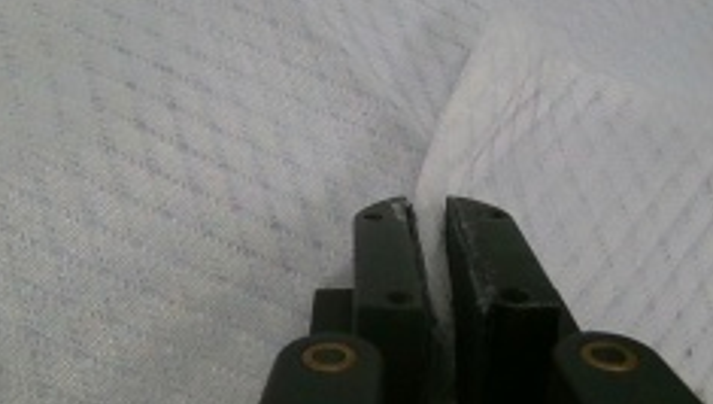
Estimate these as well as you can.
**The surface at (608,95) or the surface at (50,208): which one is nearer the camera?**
The surface at (50,208)

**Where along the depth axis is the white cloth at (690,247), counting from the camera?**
13.3 cm

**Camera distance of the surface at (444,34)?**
13.2 cm

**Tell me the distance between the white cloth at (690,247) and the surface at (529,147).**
4.0 cm

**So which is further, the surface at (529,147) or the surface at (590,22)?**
The surface at (590,22)

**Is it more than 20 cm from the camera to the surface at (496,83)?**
No

